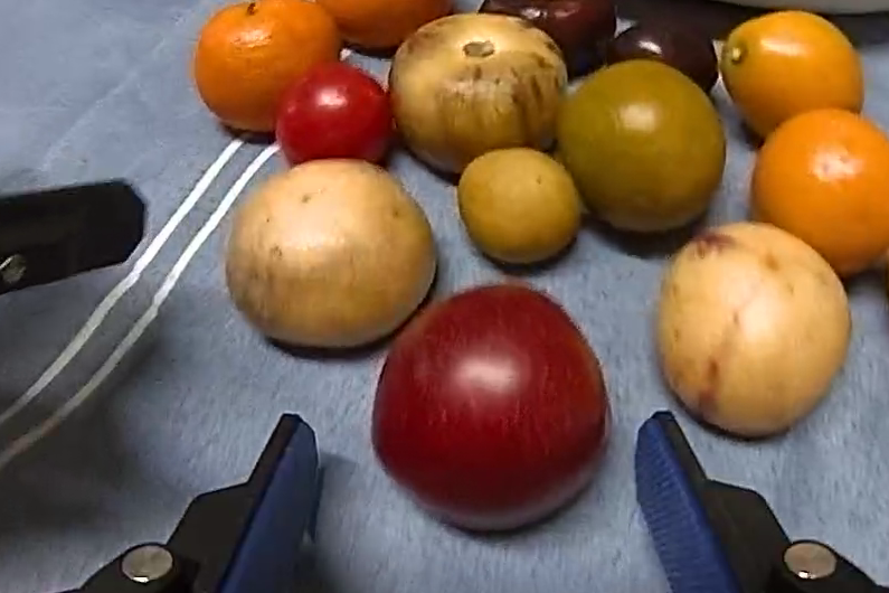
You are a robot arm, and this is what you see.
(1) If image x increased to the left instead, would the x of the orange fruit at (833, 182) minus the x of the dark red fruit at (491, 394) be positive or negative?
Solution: Negative.
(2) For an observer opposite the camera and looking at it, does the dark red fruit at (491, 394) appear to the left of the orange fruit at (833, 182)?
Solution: No.
